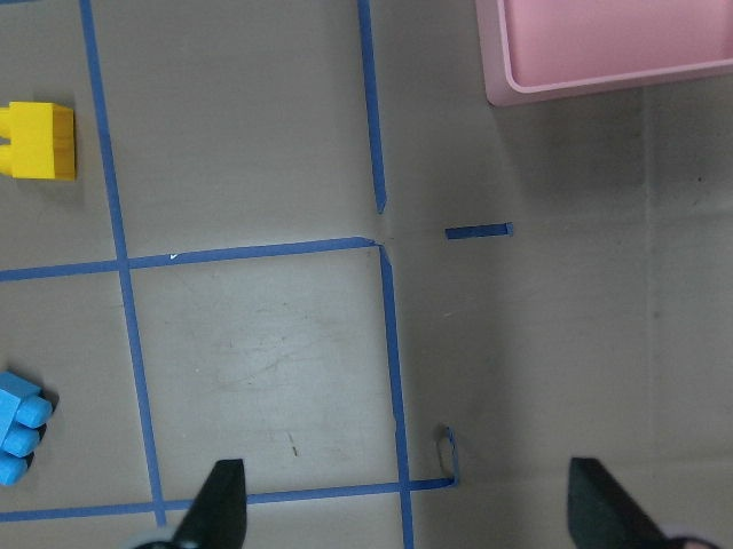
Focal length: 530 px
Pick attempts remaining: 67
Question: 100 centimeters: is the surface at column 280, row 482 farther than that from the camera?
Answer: nope

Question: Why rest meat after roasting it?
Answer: Resting lets the juices settle back through the meat so it stays moist when cut.

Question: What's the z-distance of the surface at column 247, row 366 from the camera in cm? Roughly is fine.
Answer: From the viewpoint of this photo, the surface at column 247, row 366 is 50 centimeters away.

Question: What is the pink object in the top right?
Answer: A pink plastic bin or tray

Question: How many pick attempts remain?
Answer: 67 pick attempts

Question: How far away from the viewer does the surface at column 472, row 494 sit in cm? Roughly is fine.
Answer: Measured from the camera, the surface at column 472, row 494 is 51 centimeters away.

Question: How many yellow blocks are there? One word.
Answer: One

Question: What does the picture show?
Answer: A gray surface marked with a grid of blue tape, with a yellow block, a blue block and part of a pink container around the edges and dark gripper fingers at the bottom.

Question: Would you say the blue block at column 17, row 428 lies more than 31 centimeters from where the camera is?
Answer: yep

